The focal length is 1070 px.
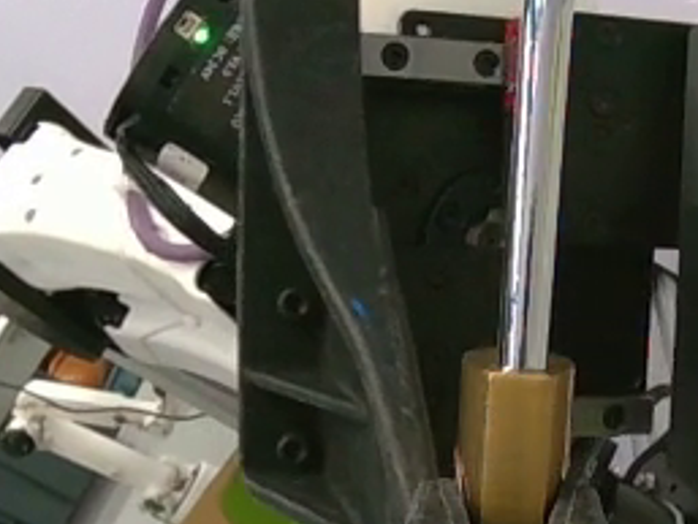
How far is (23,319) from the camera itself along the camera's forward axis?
0.568 meters

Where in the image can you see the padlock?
(517,468)

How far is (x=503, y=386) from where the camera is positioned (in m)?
0.130

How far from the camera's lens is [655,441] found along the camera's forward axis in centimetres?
65.0

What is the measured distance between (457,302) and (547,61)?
100 mm

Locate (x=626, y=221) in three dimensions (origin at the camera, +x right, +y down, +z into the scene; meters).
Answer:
(0.061, -0.009, 0.233)

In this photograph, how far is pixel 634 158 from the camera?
0.762 feet

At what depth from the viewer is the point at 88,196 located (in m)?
0.480

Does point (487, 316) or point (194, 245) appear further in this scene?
point (194, 245)

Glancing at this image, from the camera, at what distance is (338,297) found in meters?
0.183

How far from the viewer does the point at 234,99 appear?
292 millimetres

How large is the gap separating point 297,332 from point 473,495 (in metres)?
0.086

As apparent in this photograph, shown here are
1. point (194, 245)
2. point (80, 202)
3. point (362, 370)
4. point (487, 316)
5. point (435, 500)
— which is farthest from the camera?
point (80, 202)

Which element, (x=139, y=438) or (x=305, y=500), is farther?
(x=139, y=438)

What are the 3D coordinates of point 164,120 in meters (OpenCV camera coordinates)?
(-0.047, -0.036, 0.294)

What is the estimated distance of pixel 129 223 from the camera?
459 mm
